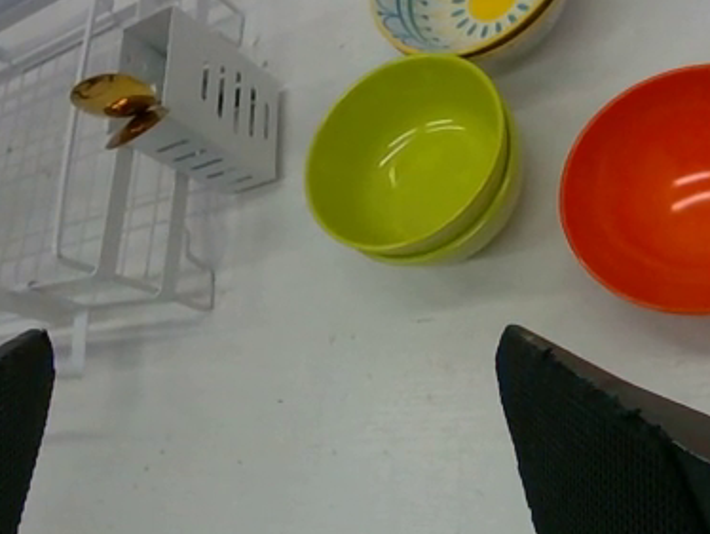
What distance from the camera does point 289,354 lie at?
1.577ft

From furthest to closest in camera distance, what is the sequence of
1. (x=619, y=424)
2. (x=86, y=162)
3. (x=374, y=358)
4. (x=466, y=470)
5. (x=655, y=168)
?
(x=86, y=162) → (x=374, y=358) → (x=466, y=470) → (x=655, y=168) → (x=619, y=424)

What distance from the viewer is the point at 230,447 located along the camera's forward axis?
0.484 m

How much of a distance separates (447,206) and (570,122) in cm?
8.3

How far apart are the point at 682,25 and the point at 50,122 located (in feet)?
1.852

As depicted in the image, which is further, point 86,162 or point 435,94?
point 86,162

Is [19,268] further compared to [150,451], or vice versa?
[19,268]

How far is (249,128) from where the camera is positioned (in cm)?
50.1

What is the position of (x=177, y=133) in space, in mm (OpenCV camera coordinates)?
(-110, -82, 451)

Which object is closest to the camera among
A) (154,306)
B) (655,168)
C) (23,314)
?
(655,168)

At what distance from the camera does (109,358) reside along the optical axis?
0.569m

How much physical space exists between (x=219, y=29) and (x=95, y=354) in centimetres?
28.5

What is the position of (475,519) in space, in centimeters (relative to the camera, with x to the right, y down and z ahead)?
(6.0, 12.7, 39.0)

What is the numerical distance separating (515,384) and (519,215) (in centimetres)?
29.6

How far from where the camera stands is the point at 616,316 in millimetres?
384

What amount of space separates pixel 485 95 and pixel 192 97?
179 millimetres

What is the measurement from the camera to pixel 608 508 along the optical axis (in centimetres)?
10.4

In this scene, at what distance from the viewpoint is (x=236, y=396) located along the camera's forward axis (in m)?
0.493

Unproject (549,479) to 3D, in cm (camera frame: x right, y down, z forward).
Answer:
(3.1, 3.4, 12.4)

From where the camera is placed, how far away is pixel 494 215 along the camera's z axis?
15.03 inches

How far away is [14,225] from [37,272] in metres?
0.076

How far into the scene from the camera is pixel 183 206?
1.665 ft
